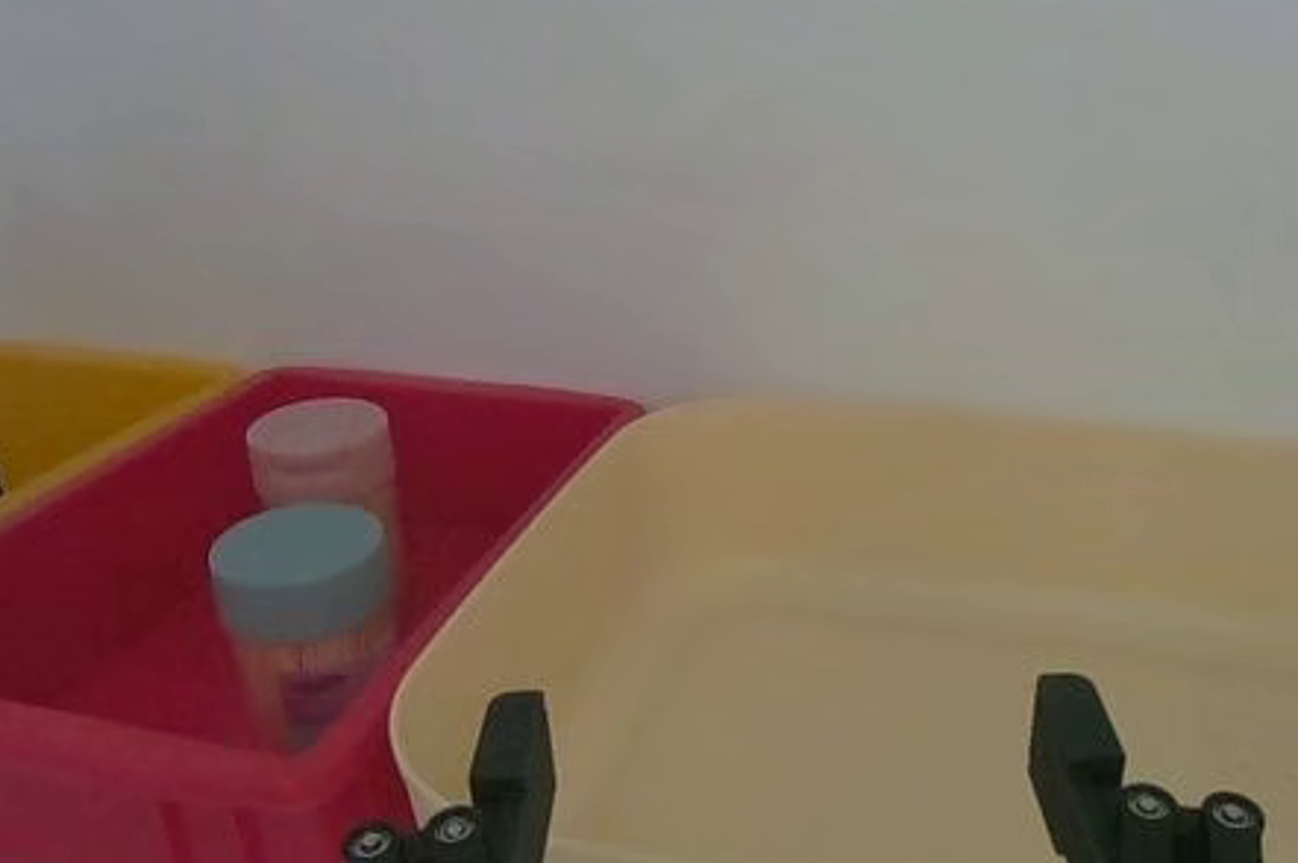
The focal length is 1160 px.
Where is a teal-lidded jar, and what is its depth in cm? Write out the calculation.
Position in the image: (306, 567)
Opposite edges: (235, 646), (393, 590)
Apparent size = sqrt((393 - 235)**2 + (646 - 590)**2) = 168 px
Physical size ~ 4.7 cm
Distance from the camera = focal length * physical size / apparent size = 1160 * 4.7 / 168 = 32.5 cm
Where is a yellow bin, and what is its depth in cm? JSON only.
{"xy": [45, 406], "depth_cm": 52.6}
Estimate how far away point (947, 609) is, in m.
0.449
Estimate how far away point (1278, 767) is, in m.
0.362
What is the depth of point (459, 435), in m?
0.487
